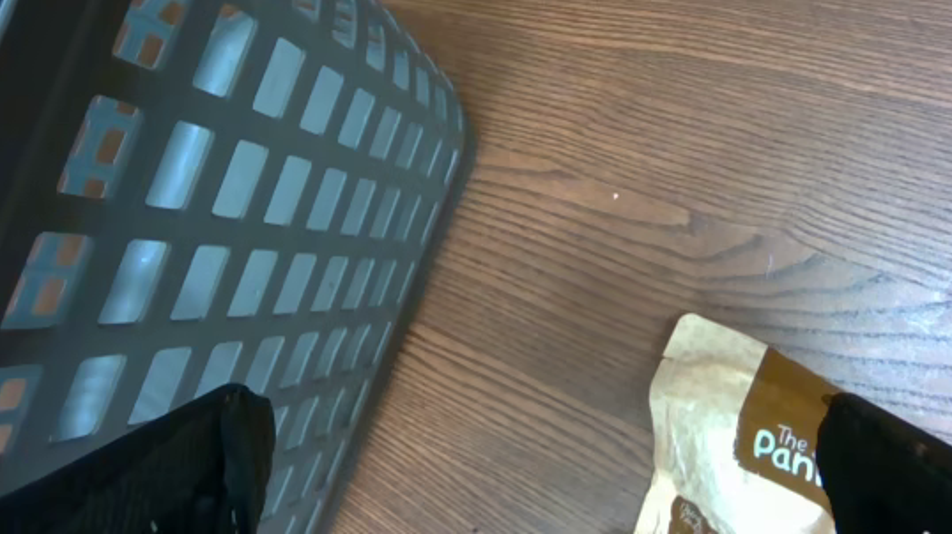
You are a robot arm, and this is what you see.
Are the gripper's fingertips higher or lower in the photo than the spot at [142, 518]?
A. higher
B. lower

A.

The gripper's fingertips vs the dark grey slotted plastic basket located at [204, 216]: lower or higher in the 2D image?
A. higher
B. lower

B.

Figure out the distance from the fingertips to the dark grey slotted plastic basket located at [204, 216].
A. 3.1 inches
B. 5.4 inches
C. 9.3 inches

B.

